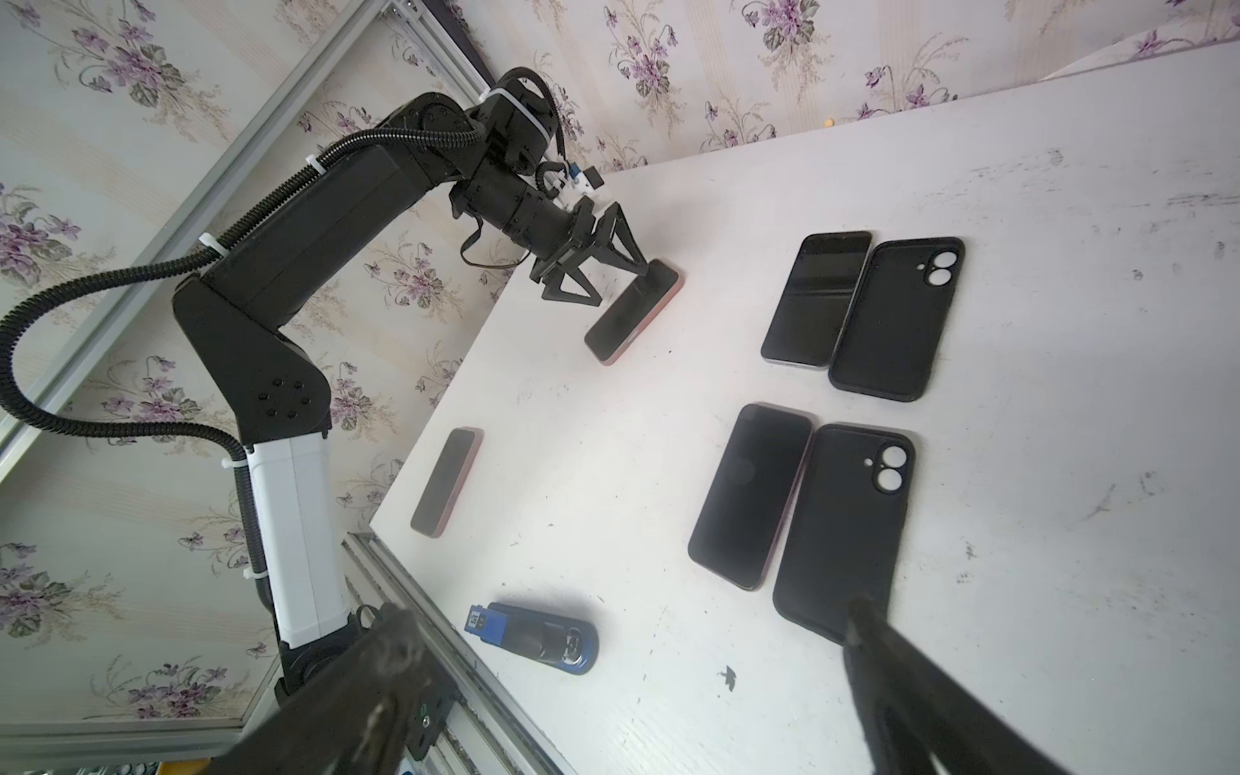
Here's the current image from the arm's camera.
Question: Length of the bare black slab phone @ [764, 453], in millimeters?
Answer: 145 mm.

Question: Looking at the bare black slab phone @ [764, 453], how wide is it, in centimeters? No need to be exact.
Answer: 7 cm.

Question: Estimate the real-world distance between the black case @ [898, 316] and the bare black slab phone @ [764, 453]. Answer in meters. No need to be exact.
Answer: 0.16 m.

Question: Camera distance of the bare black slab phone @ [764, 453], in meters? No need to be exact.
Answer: 0.39 m.

